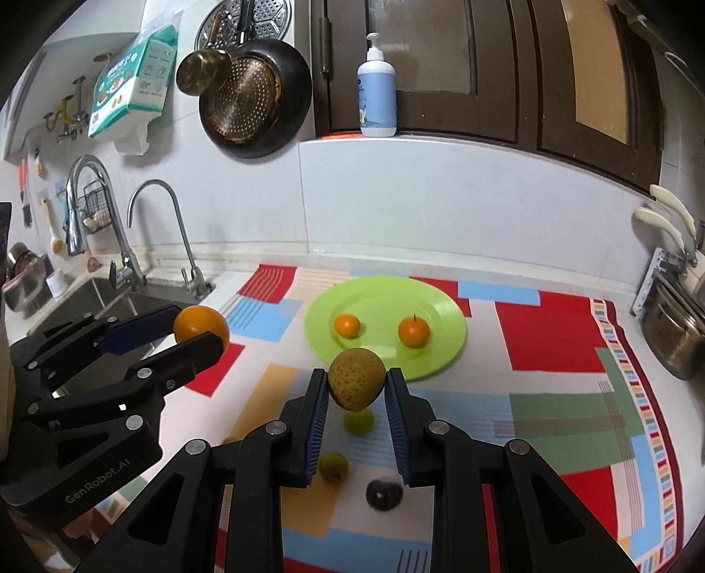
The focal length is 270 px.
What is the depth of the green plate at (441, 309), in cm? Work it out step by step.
True size ~ 22.3 cm
Edge pixels: (307, 307), (465, 342)
Size in pixels = sqrt((465 - 307)**2 + (342 - 307)**2) = 162 px
Distance from the camera = focal length * true size / size in pixels = 270 * 22.3 / 162 = 37.2 cm
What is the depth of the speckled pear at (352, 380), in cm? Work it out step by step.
True size ~ 2.7 cm
Edge pixels: (334, 399), (377, 356)
Size in pixels = sqrt((377 - 334)**2 + (399 - 356)**2) = 61 px
Distance from the camera = focal length * true size / size in pixels = 270 * 2.7 / 61 = 12.0 cm
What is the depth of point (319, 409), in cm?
9.2
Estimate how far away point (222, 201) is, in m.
0.476
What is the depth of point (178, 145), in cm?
41.1
